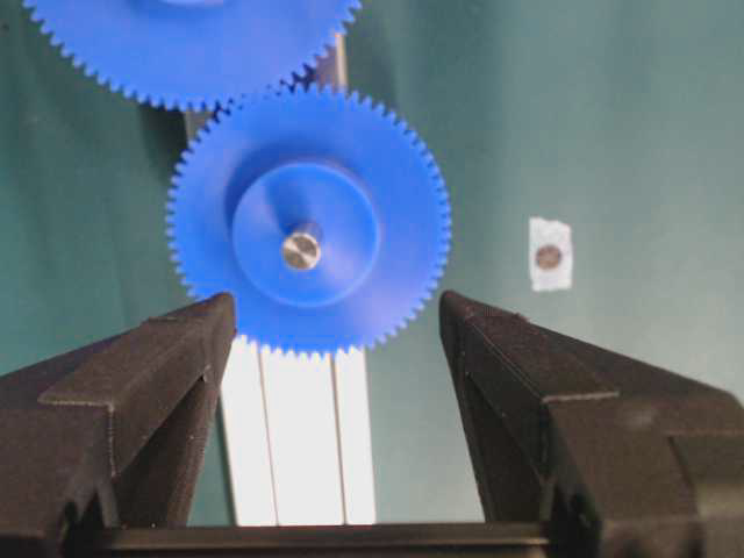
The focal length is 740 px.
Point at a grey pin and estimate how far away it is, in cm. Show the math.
Pixel: (301, 249)
Edge pixels: (301, 231), (301, 269)
Size in pixels = 269 − 231 = 38 px
True size ≈ 1.2 cm
Depth = focal length × true size ÷ size in pixels = 740 × 1.2 ÷ 38 = 23.4 cm
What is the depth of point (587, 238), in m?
0.321
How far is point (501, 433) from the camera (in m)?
0.134
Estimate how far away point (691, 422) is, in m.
0.090
